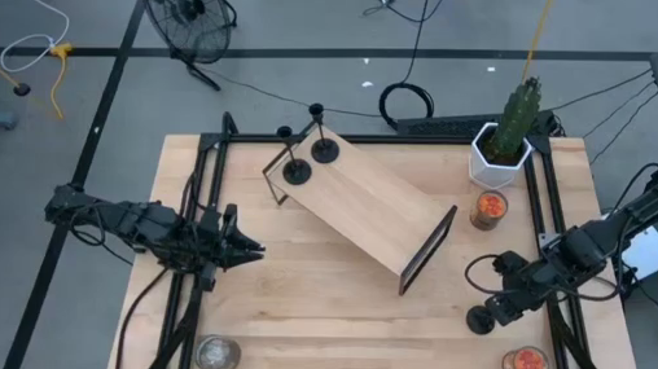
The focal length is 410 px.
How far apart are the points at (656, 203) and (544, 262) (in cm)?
19.9
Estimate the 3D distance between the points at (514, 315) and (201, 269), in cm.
56.5
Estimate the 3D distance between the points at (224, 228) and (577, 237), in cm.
63.3
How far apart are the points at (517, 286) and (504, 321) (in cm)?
8.8
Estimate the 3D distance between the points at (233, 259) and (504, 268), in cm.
51.7
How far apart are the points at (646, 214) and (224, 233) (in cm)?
75.2
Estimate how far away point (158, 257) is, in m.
0.893
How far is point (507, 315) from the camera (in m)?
0.733
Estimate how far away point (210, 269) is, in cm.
73.3
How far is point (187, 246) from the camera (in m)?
0.771
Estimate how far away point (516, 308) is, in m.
0.749
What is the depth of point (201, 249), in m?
0.767
